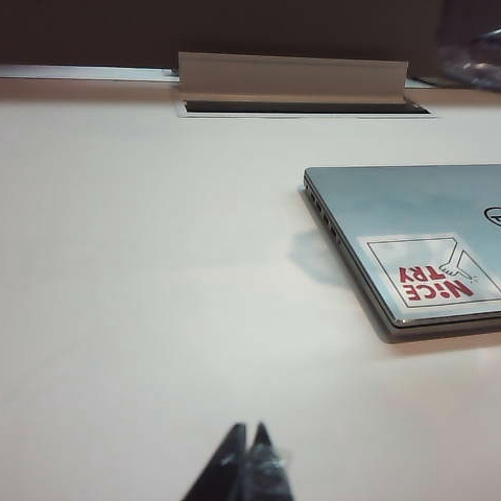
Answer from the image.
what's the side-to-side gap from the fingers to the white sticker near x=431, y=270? Right by 4.2 inches.
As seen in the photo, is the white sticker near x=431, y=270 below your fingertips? Nope.
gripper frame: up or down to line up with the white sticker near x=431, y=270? Down.
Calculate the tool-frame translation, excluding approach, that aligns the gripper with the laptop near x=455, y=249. Right by 5.3 inches; down by 4.0 inches.
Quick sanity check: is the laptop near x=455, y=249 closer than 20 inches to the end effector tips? Yep.
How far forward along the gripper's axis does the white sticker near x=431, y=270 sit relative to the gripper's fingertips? 9.3 inches.
